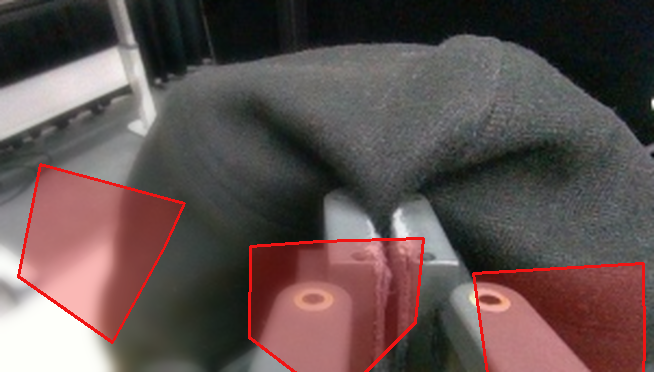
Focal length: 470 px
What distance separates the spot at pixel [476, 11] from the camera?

Looks like 138 centimetres.

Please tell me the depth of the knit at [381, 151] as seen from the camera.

Approximately 9 centimetres.

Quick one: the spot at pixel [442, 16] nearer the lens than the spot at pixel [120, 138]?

Yep

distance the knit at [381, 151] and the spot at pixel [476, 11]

Just about 145 centimetres.

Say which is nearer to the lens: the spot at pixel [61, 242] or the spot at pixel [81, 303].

Going with the spot at pixel [81, 303].

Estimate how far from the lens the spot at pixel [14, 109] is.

Around 153 centimetres.

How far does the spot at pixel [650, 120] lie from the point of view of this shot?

127 centimetres.

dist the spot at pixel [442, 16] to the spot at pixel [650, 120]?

About 65 centimetres apart.

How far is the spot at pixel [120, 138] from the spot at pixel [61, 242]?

~62 centimetres

